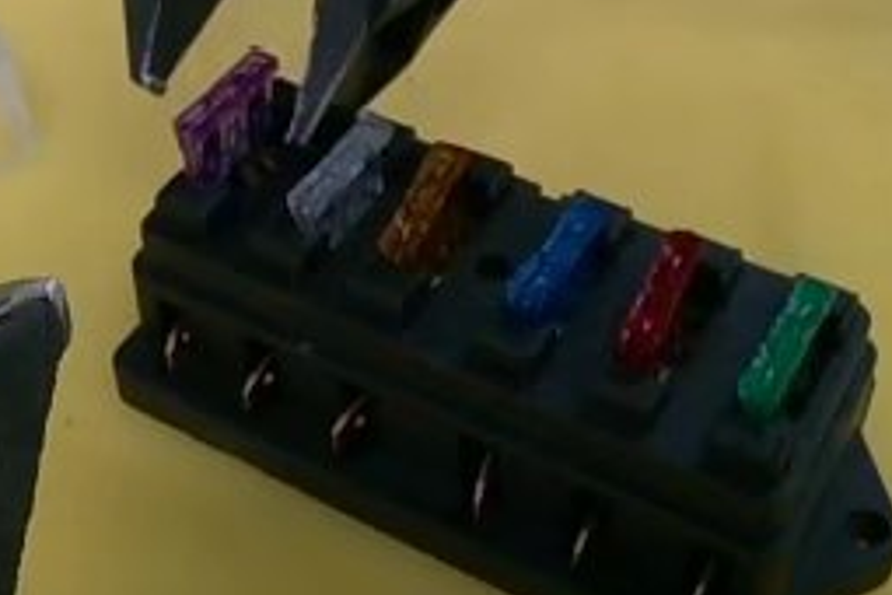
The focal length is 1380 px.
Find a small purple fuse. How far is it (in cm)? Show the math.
Position in the image: (218, 131)
Opposite edges: (185, 165), (275, 76)
Apparent span = sqrt((275 - 185)**2 + (165 - 76)**2) = 127 px
Physical span ~ 1.7 cm
Depth = focal length * physical span / apparent span = 1380 * 1.7 / 127 = 18.5 cm
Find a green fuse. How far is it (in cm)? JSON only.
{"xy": [764, 390], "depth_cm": 14.8}
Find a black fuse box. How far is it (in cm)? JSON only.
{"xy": [669, 523], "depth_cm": 15.3}
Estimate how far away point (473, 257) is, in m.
0.170
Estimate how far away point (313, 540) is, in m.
0.175
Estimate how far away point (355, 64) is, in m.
0.172
